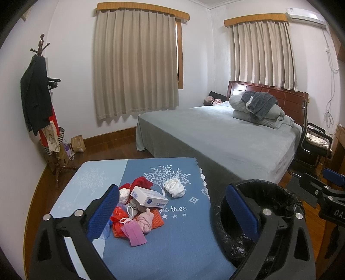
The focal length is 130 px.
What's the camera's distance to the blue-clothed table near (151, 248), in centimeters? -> The camera is 25.1 cm from the blue-clothed table near (151, 248).
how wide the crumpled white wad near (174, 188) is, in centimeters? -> Close to 5.3 cm.
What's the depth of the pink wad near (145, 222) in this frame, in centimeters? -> Depth: 27.8 cm.
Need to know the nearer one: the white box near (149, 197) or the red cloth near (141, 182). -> Looks like the white box.
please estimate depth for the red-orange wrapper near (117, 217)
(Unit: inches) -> I'd estimate 10.3 in.
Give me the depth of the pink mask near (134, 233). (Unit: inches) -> About 9.4 in from the camera.
